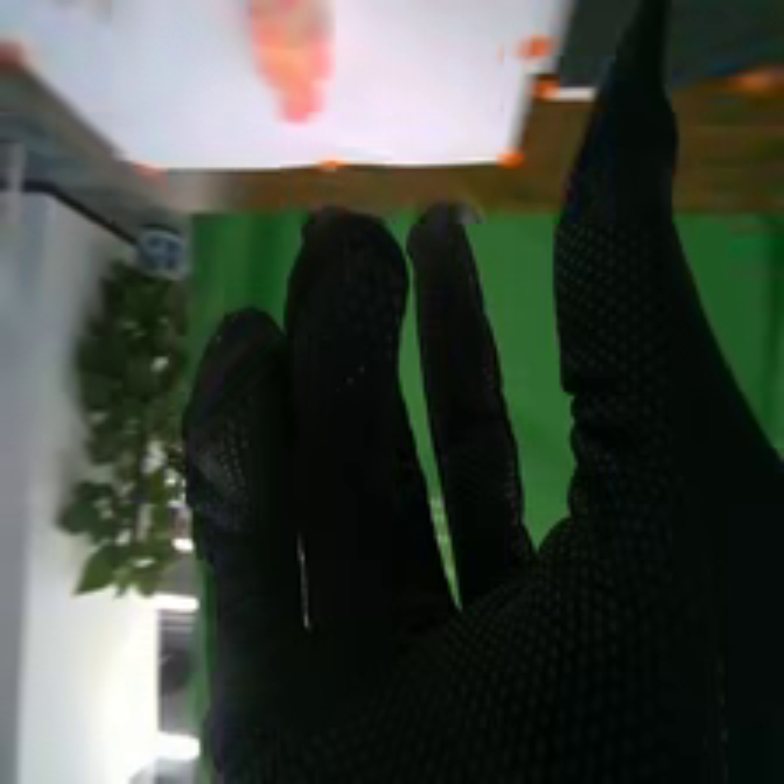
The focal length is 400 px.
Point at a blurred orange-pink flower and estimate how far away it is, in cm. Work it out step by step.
Position in the image: (292, 57)
Opposite edges: (257, 61), (330, 61)
Size in the image = 330 - 257 = 73 px
Real size: about 3.8 cm
Depth = focal length * real size / size in the image = 400 * 3.8 / 73 = 20.8 cm
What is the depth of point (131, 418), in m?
2.625
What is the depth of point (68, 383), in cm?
240.4
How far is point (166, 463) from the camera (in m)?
2.781
